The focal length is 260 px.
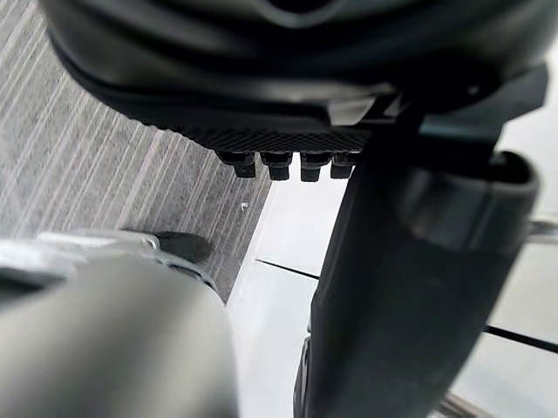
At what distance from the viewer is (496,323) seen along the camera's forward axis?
108 millimetres

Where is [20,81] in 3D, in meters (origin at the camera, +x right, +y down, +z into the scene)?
(-0.546, -0.281, 0.503)

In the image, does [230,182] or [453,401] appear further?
[230,182]

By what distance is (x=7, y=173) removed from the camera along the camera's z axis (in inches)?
19.27

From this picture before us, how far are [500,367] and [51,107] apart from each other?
0.757m

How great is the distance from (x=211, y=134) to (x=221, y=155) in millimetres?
33

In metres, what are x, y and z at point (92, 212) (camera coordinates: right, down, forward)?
(-0.410, -0.018, 0.533)

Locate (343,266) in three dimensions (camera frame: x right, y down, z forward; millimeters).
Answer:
(11, 10, 56)

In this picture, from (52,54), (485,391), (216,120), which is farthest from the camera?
(52,54)

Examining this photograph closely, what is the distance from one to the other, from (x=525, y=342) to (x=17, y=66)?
840 mm

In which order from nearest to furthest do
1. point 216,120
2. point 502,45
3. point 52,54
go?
1. point 502,45
2. point 216,120
3. point 52,54

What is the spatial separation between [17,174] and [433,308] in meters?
0.723

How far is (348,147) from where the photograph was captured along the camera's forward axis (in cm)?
6.9

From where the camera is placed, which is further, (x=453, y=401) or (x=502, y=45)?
(x=453, y=401)

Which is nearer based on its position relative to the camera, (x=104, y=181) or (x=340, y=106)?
(x=340, y=106)

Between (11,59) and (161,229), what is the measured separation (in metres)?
0.449

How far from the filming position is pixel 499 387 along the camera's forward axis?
10.0cm

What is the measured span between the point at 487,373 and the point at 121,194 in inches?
25.13

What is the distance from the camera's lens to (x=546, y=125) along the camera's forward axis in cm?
13.2

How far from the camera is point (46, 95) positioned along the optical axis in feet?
1.683

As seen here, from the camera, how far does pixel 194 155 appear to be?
1.986 ft

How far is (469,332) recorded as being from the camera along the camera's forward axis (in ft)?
0.169

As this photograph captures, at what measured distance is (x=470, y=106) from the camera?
4.7 cm
